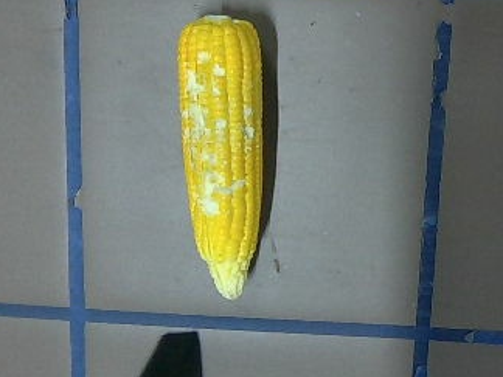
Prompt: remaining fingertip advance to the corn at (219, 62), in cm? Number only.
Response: 26.2

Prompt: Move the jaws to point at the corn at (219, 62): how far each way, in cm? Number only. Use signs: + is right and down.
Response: -9.5, -4.3

